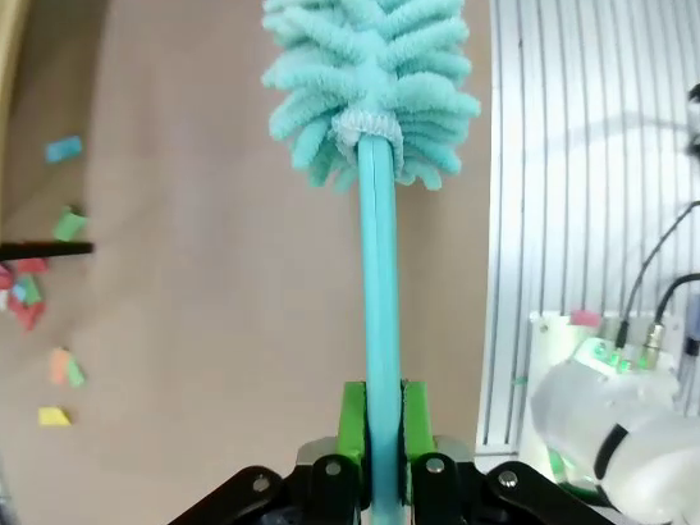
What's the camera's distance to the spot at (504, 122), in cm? 54.8 cm
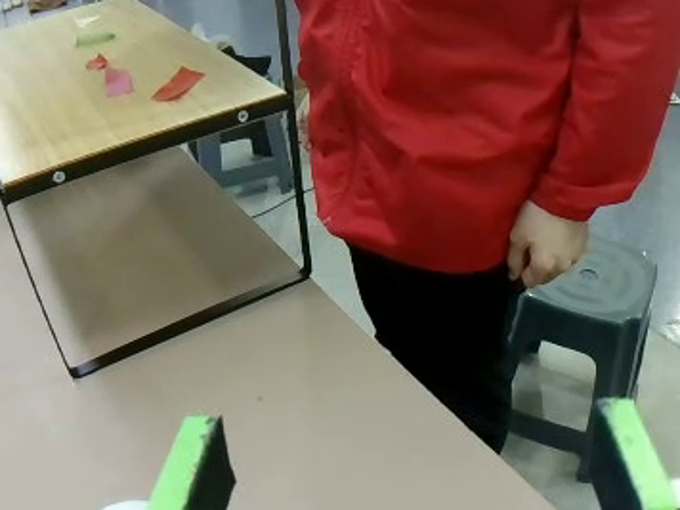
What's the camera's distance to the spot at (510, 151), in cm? 56.0 cm
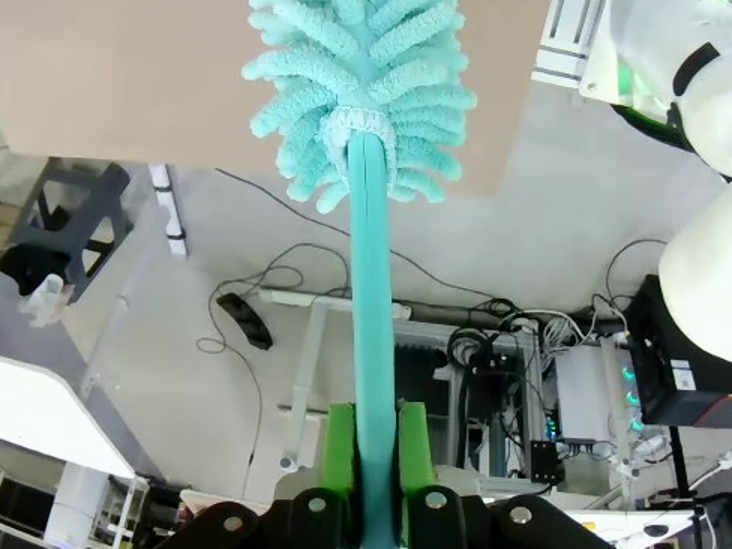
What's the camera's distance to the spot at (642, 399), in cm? 166.2 cm
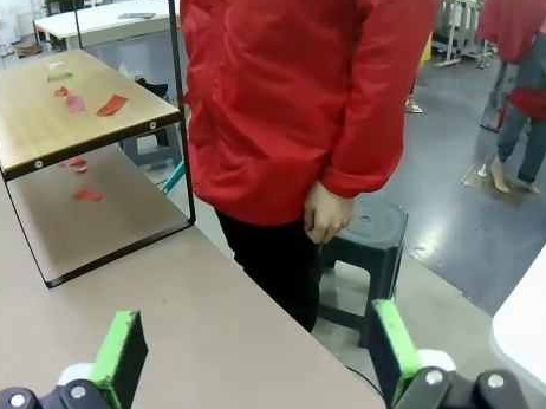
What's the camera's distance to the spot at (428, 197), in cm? 217.3 cm
